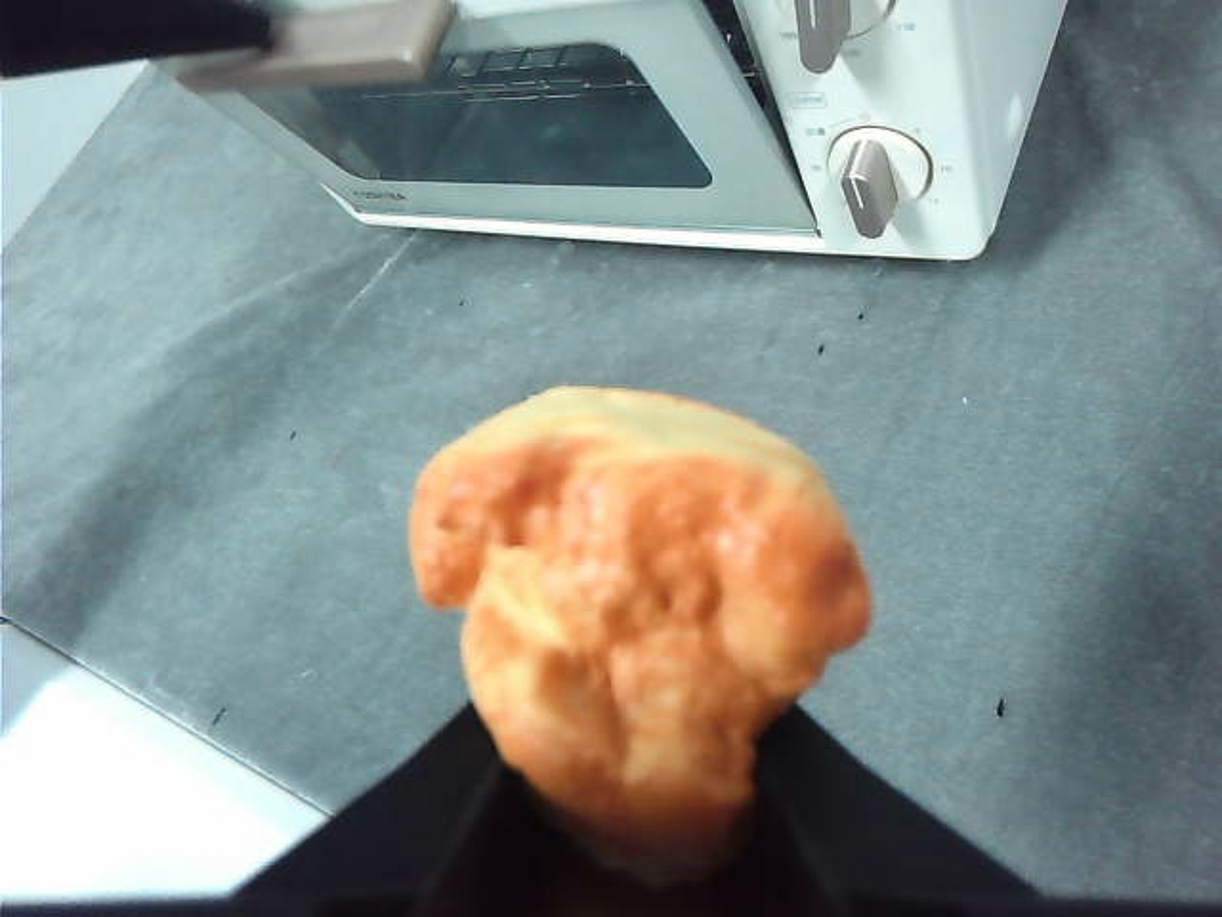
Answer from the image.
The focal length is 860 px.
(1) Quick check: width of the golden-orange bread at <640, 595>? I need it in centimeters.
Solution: 4.1
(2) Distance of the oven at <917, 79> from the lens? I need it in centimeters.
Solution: 26.7
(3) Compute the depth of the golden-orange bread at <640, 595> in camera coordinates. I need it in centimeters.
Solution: 8.0
